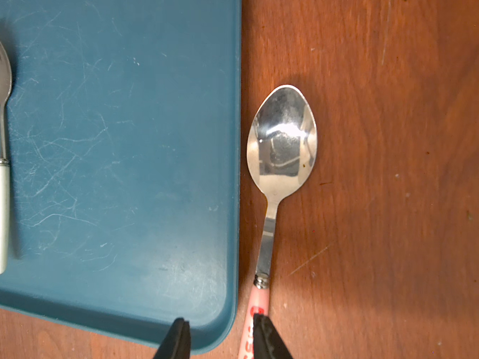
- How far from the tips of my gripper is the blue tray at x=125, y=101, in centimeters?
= 13.8
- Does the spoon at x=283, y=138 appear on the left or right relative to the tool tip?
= right
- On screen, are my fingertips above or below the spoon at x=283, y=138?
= below
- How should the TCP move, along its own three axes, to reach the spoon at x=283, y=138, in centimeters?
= right 2.7, then up 6.0, then forward 5.1
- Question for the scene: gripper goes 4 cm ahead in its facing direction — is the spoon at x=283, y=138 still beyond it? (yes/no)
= yes
